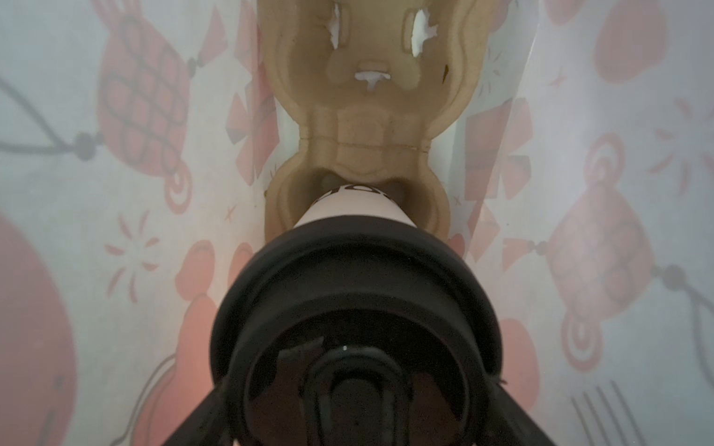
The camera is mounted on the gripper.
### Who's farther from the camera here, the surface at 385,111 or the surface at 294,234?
The surface at 385,111

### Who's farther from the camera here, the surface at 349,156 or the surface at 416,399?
The surface at 349,156

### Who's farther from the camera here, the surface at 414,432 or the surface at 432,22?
The surface at 432,22

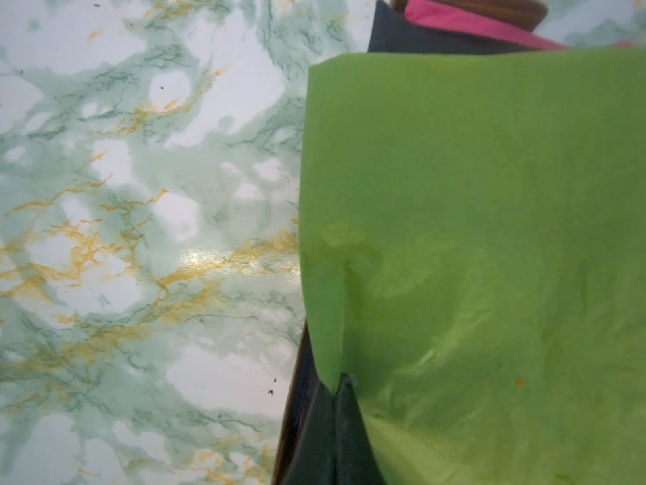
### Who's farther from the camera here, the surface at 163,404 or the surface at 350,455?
The surface at 163,404

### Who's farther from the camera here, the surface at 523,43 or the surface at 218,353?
The surface at 218,353

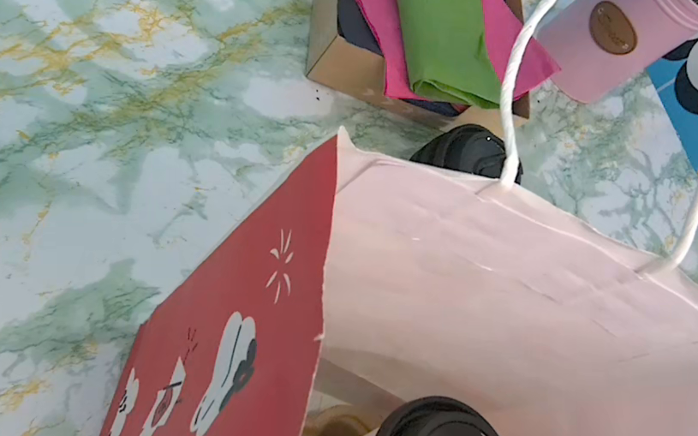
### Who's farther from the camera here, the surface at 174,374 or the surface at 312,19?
The surface at 312,19

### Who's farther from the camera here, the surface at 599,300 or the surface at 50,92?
The surface at 50,92

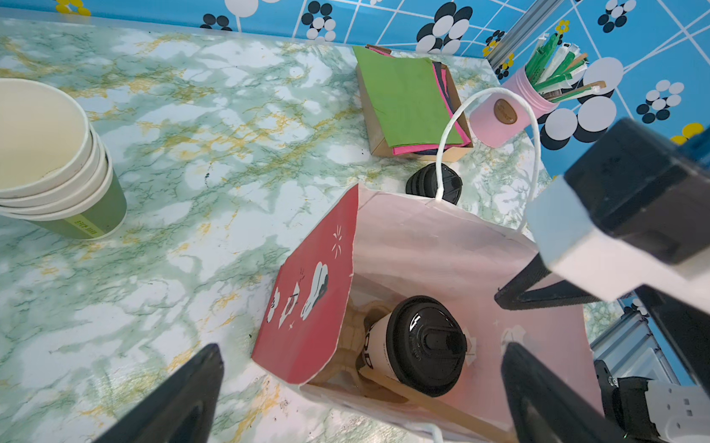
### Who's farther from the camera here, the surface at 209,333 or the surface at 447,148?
The surface at 447,148

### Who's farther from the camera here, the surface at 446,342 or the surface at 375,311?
The surface at 375,311

